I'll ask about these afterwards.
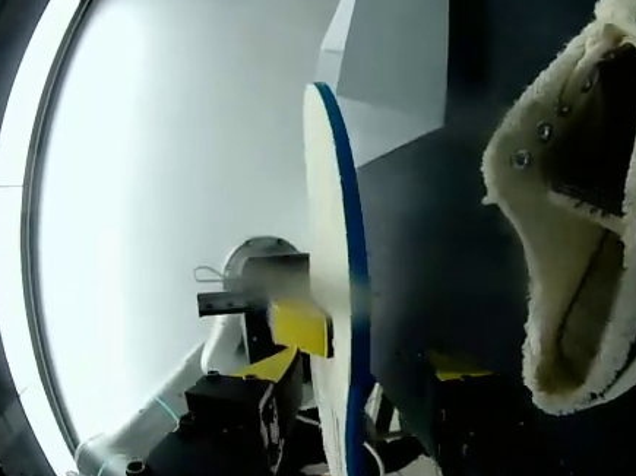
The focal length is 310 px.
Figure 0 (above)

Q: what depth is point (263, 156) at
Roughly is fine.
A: 5 feet
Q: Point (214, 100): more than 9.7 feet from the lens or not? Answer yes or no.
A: no
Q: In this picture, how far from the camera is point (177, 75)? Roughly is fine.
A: 5 feet
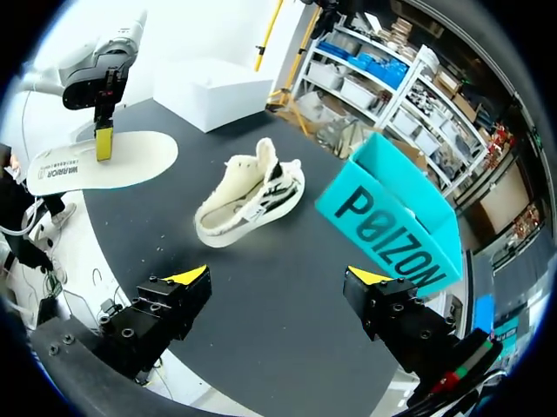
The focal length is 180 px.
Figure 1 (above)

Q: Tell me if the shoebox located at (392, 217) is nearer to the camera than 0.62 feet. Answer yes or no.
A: no
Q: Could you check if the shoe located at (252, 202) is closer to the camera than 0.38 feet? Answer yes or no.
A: no
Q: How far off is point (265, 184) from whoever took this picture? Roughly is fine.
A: 1 foot
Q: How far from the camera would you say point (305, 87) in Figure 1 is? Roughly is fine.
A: 7 feet
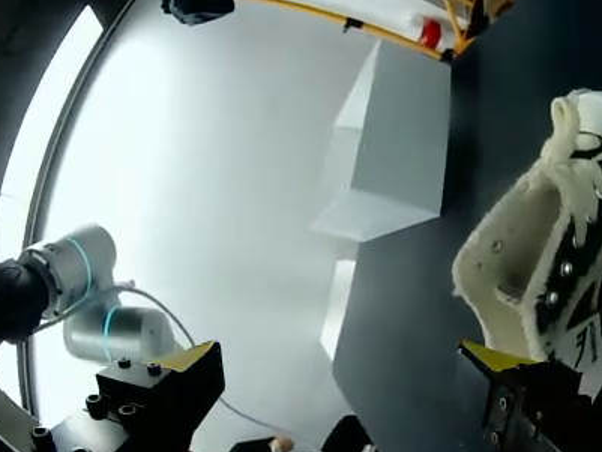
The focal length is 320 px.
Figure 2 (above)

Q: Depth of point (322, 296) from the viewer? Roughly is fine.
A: 5 feet
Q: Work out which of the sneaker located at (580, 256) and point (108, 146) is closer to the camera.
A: the sneaker located at (580, 256)
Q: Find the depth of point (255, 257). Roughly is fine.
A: 5 feet
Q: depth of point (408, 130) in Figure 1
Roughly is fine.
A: 5 feet
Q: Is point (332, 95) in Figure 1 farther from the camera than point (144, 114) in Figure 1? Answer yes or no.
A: yes
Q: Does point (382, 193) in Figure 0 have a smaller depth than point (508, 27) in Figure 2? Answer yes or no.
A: no
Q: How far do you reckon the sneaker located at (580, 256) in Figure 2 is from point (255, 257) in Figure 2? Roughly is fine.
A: 5 feet
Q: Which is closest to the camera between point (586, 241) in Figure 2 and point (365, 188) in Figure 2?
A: point (586, 241) in Figure 2
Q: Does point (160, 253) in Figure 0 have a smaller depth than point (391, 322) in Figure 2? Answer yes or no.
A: no
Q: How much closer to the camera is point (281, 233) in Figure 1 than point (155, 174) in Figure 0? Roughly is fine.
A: 4 feet
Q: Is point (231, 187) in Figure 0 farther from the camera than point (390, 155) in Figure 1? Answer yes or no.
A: yes
